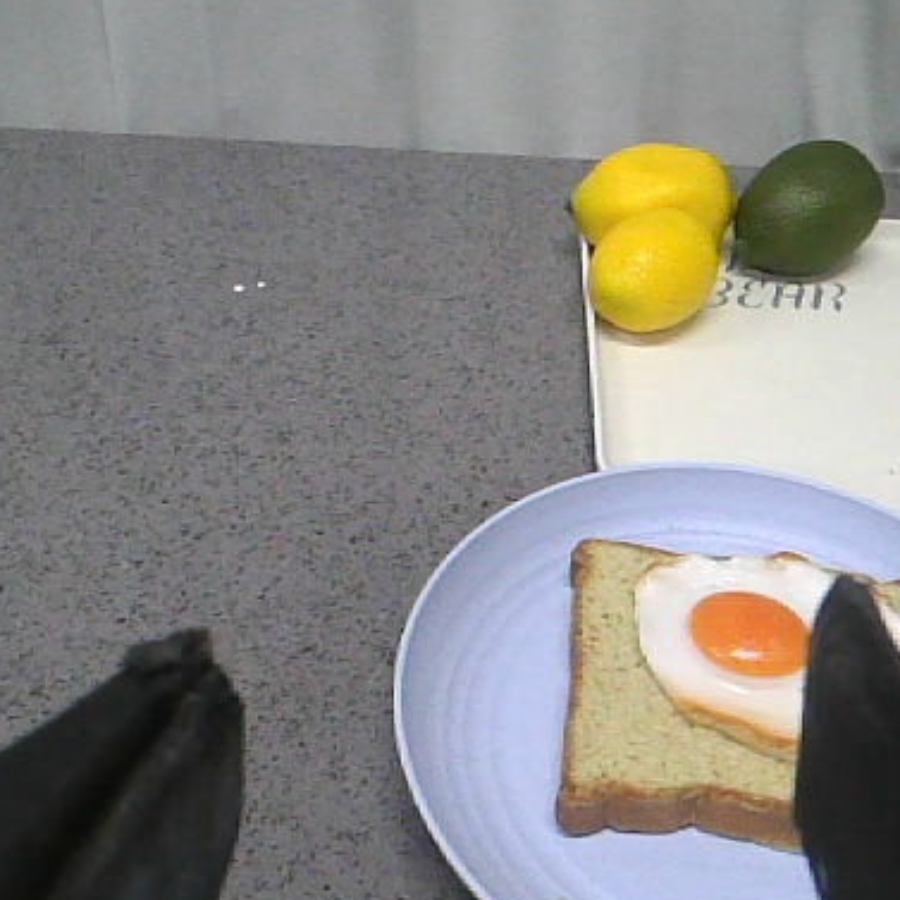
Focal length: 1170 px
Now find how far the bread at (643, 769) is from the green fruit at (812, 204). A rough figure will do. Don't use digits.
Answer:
Thirty-six centimetres.
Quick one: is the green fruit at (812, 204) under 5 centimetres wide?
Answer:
No.
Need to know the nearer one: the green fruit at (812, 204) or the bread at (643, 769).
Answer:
The bread.
